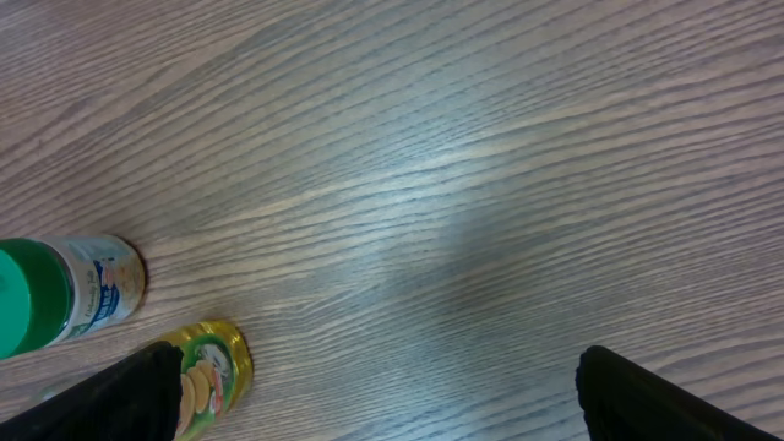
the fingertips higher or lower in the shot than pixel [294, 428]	higher
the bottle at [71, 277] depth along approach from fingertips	12.1 cm
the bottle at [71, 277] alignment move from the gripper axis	left: 18.6 cm / down: 5.5 cm
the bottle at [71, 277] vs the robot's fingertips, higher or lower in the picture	higher
